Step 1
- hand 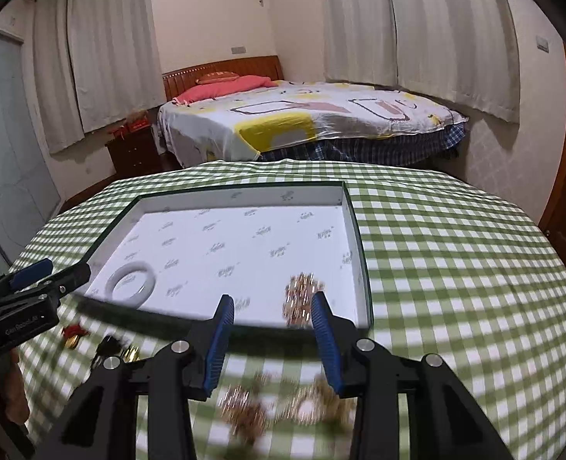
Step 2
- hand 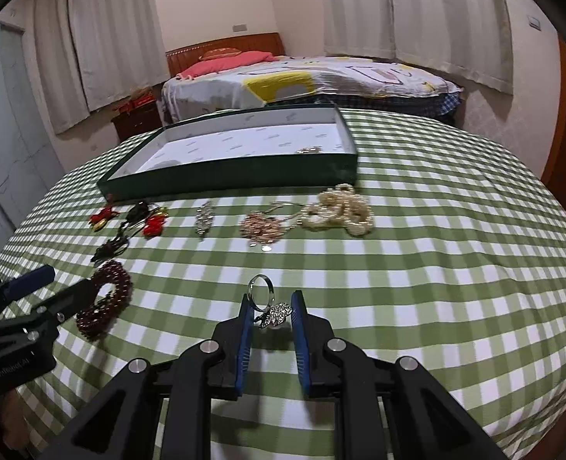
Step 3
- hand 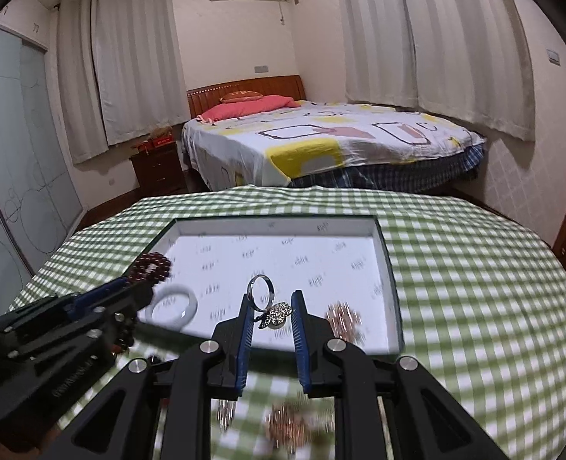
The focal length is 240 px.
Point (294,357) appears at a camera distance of 0.173 meters.
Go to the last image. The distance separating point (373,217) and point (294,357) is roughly 0.224 meters.
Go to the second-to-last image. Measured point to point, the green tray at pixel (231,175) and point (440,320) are 0.218 meters apart.
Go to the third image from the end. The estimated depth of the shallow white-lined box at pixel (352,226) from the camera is 0.245 meters.
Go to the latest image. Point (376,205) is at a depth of 0.457 meters.
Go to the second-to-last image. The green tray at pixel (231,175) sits 0.231 meters from the camera.
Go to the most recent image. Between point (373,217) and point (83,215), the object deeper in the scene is point (83,215).
